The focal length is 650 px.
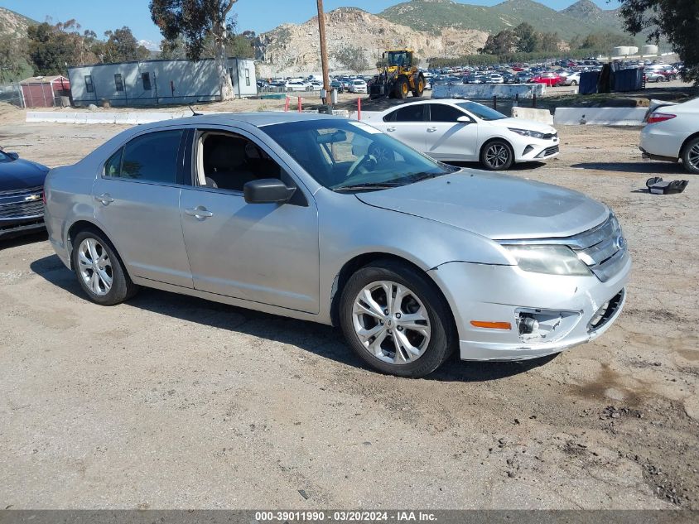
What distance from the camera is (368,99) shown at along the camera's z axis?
37.3 meters

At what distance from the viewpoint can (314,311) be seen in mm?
4528

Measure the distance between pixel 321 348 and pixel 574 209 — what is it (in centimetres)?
203

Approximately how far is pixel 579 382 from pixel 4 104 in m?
54.5

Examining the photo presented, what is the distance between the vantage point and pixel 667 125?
1124 cm

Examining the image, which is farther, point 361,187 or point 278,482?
point 361,187

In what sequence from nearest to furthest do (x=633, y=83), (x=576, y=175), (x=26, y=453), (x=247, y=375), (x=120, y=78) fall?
(x=26, y=453) → (x=247, y=375) → (x=576, y=175) → (x=633, y=83) → (x=120, y=78)

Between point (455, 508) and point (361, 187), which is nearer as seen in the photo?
point (455, 508)

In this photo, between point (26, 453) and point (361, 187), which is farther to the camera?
point (361, 187)

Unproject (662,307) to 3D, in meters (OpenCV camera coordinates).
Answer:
(2.56, 0.37, 5.30)

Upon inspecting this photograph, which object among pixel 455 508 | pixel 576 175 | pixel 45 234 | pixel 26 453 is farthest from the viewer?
pixel 576 175

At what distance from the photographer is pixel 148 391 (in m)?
4.29

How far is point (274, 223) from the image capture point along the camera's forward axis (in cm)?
454

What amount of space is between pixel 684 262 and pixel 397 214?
390 cm

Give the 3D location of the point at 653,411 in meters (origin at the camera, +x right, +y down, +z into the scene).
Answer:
(1.74, 0.85, 3.72)

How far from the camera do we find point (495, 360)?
3.90 m

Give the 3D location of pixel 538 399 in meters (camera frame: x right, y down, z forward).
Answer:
(1.14, 0.83, 3.92)

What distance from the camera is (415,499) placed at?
3.05m

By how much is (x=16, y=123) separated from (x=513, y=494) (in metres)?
42.5

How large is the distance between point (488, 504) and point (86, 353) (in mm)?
3343

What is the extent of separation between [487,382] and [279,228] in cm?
174

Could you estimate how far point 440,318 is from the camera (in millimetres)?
3920

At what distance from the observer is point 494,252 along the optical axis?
374 centimetres
